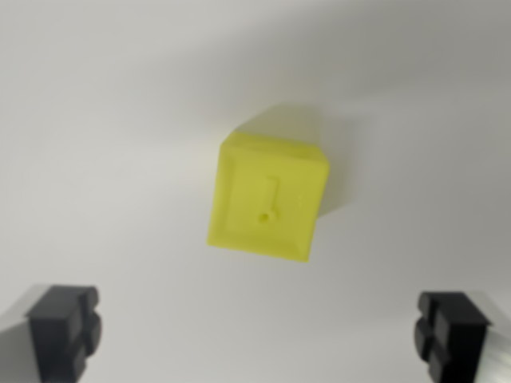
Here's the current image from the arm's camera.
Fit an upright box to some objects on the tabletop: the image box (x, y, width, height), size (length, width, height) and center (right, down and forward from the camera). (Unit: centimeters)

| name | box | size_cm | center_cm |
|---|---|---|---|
| yellow cube | [208, 132, 121, 130] | [5.5, 5.3, 5.2] | [0.6, -0.1, 22.5] |

